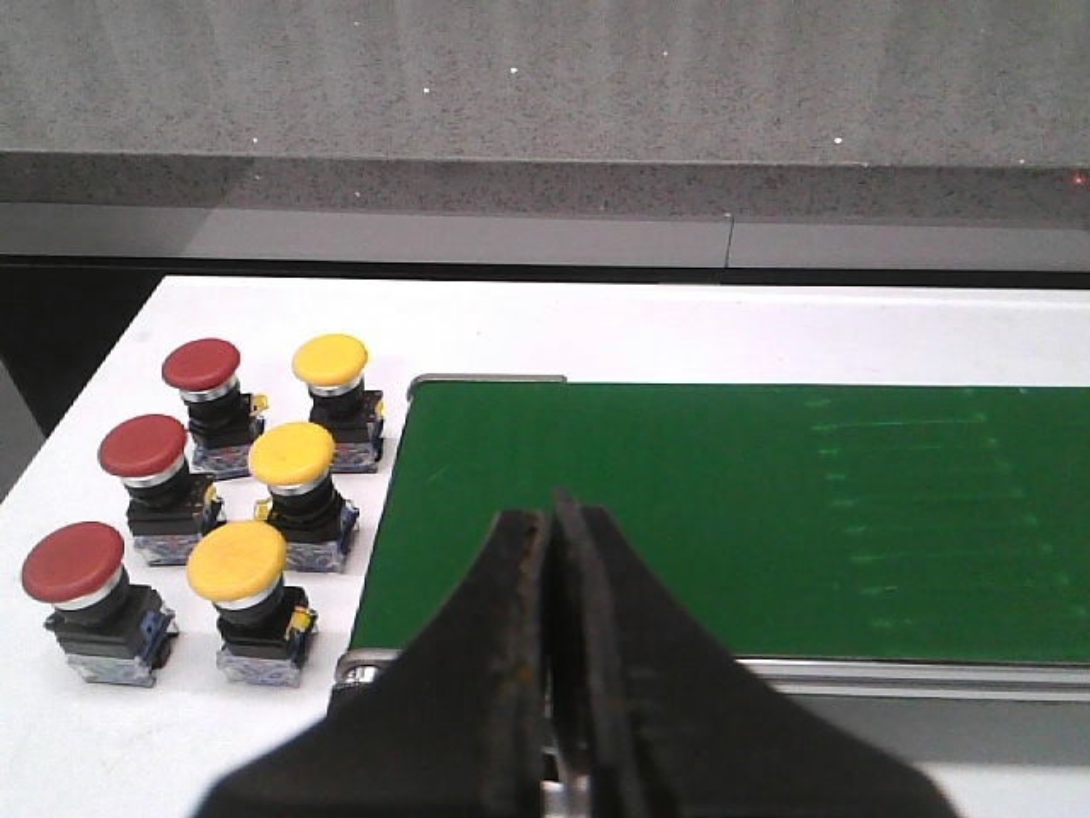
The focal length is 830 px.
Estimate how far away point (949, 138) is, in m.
0.56
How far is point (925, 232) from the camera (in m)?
0.57
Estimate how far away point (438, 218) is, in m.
0.59
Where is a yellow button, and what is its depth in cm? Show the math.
Position in the image: (235, 561)
Edge pixels: (188, 561), (285, 561)
Size in the image = 285 − 188 = 97 px
Physical size ≈ 3.8 cm
Distance from the camera = focal length × physical size / size in the image = 830 × 3.8 / 97 = 32.5 cm
